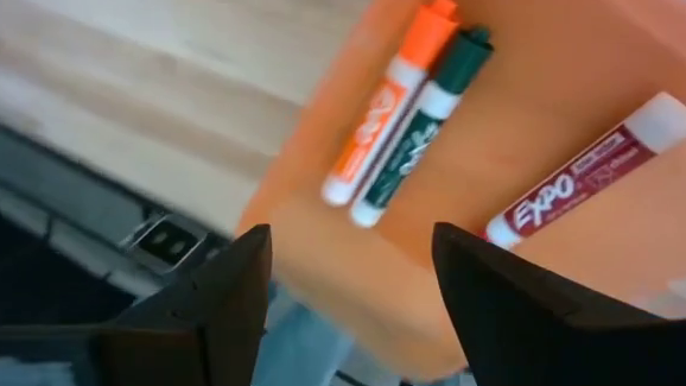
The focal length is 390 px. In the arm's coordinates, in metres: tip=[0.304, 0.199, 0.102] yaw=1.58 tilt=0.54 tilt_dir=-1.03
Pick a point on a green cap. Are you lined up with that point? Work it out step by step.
Green cap: pixel (471, 50)
Going straight down, the gripper lands at: (436, 117)
Offset right in the picture ~ 0.008 m
Offset up in the picture ~ 0.030 m
Picture right, in the arm's axes = (cos(yaw), sin(yaw)) = (cos(1.58), sin(1.58)) = (-0.009, 1.000)
Picture up, in the arm's axes = (-sin(yaw), cos(yaw)) = (-1.000, -0.009)
Move = offset right * picture right + offset up * picture up = 0.008 * (-0.009, 1.000) + 0.030 * (-1.000, -0.009) = (-0.030, 0.008) m
Target = tip + move = (0.304, 0.199) + (-0.030, 0.008) = (0.274, 0.207) m
Distance to move = sqrt((-0.030)**2 + 0.008**2) = 0.031 m
Lined up (within 0.02 m)? 0.031 >= 0.02, so no
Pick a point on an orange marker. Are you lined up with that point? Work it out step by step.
Orange marker: pixel (434, 24)
Going straight down, the gripper lands at: (436, 117)
Offset right in the picture ~ -0.009 m
Offset up in the picture ~ 0.038 m
Picture right, in the arm's axes = (cos(yaw), sin(yaw)) = (cos(1.58), sin(1.58)) = (-0.009, 1.000)
Picture up, in the arm's axes = (-sin(yaw), cos(yaw)) = (-1.000, -0.009)
Move = offset right * picture right + offset up * picture up = -0.009 * (-0.009, 1.000) + 0.038 * (-1.000, -0.009) = (-0.038, -0.009) m
Target = tip + move = (0.304, 0.199) + (-0.038, -0.009) = (0.266, 0.190) m
Distance to move = sqrt((-0.038)**2 + (-0.009)**2) = 0.039 m
Lined up (within 0.02 m)? 0.039 >= 0.02, so no
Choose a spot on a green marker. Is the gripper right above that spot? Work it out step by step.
Green marker: pixel (439, 97)
Going straight down, the gripper lands at: (436, 117)
Offset right in the picture ~ -0.001 m
Offset up in the picture ~ 0.009 m
Picture right, in the arm's axes = (cos(yaw), sin(yaw)) = (cos(1.58), sin(1.58)) = (-0.009, 1.000)
Picture up, in the arm's axes = (-sin(yaw), cos(yaw)) = (-1.000, -0.009)
Move = offset right * picture right + offset up * picture up = -0.001 * (-0.009, 1.000) + 0.009 * (-1.000, -0.009) = (-0.009, -0.001) m
Target = tip + move = (0.304, 0.199) + (-0.009, -0.001) = (0.295, 0.198) m
Distance to move = sqrt((-0.009)**2 + (-0.001)**2) = 0.009 m
Lined up (within 0.02 m)? 0.009 < 0.02, so yes
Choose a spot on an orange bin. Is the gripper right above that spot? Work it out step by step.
Orange bin: pixel (598, 36)
Going straight down, the gripper lands at: (436, 117)
Offset right in the picture ~ 0.051 m
Offset up in the picture ~ 0.038 m
Picture right, in the arm's axes = (cos(yaw), sin(yaw)) = (cos(1.58), sin(1.58)) = (-0.009, 1.000)
Picture up, in the arm's axes = (-sin(yaw), cos(yaw)) = (-1.000, -0.009)
Move = offset right * picture right + offset up * picture up = 0.051 * (-0.009, 1.000) + 0.038 * (-1.000, -0.009) = (-0.038, 0.051) m
Target = tip + move = (0.304, 0.199) + (-0.038, 0.051) = (0.266, 0.250) m
Distance to move = sqrt((-0.038)**2 + 0.051**2) = 0.064 m
Lined up (within 0.02 m)? 0.064 >= 0.02, so no
